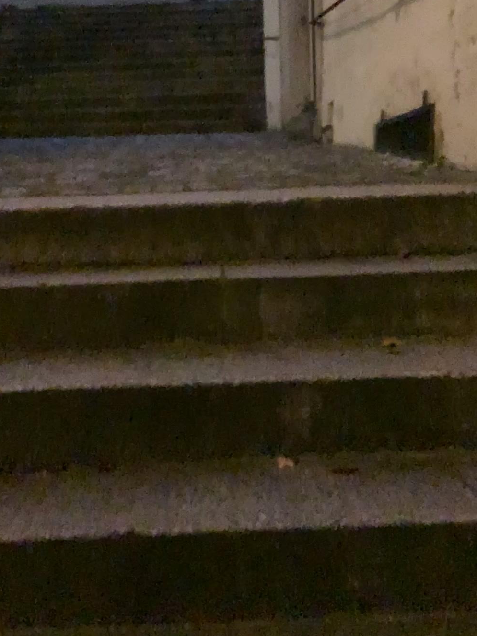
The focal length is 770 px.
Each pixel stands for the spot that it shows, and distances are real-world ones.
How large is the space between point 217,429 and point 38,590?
452mm

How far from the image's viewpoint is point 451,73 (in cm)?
299

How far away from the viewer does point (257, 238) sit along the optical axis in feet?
6.79

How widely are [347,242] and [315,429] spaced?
70 cm

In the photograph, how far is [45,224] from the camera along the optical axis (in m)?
2.09

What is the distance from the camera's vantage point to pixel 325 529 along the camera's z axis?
126cm

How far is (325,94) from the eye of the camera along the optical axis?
4.84m

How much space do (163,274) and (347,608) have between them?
0.88m

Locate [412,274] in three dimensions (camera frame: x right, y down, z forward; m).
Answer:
(0.42, -0.11, 1.89)

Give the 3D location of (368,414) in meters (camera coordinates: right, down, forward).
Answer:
(0.26, 0.19, 1.54)

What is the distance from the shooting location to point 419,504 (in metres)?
1.32

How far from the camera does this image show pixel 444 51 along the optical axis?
9.99 ft

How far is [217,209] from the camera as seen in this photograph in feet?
6.90

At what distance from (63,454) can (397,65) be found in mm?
2743

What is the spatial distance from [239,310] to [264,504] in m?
0.59

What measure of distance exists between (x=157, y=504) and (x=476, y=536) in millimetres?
528

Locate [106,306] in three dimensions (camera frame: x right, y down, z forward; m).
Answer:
(-0.31, -0.03, 1.79)

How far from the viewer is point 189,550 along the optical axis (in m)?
1.25
